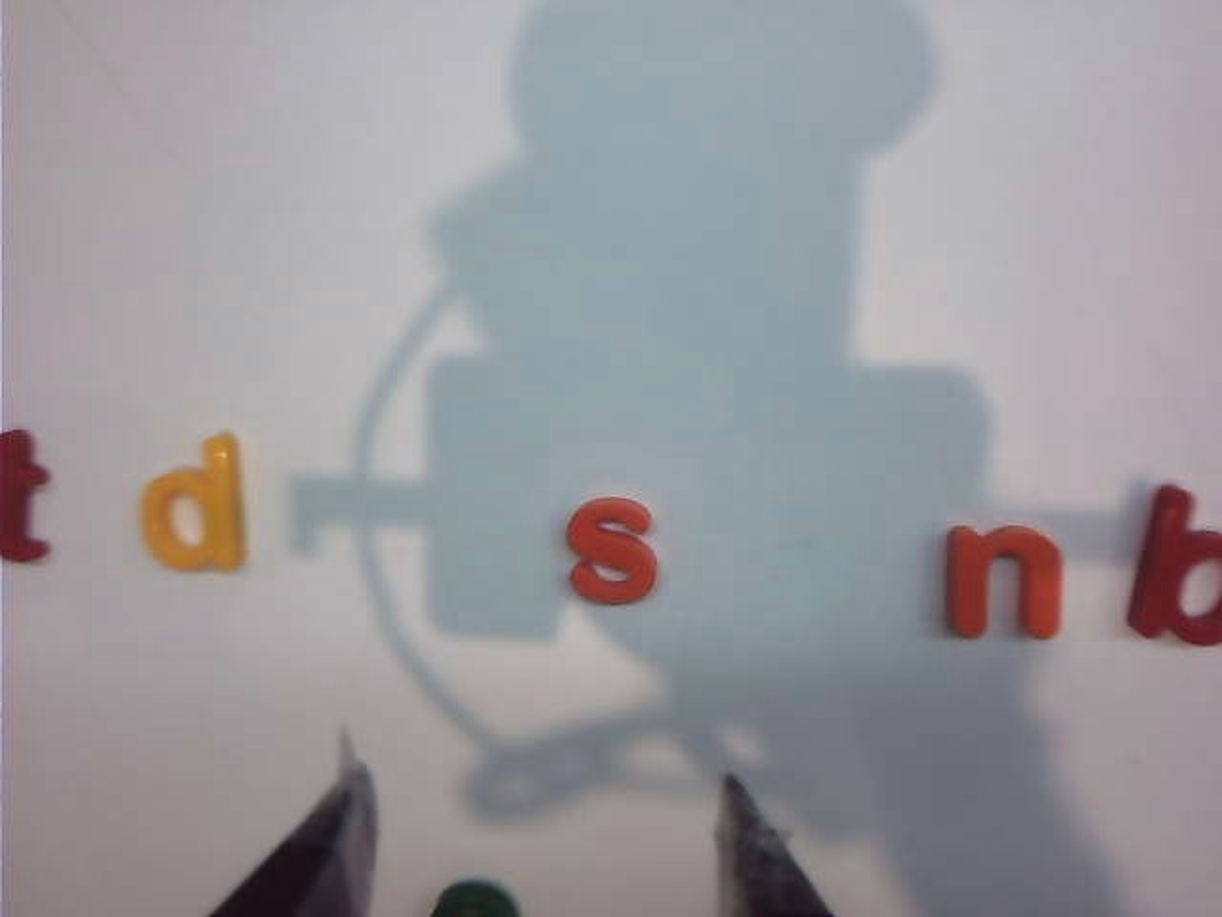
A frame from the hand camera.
### If the red letter @ <596, 543> is going to bump into the orange-red letter @ <974, 553> by moving sideways, it has to move which way in the picture, right or left?
right

### A tray lid slides in from the camera's right side. Which is hidden last: the orange-red letter @ <974, 553> or the red letter @ <596, 543>?
the red letter

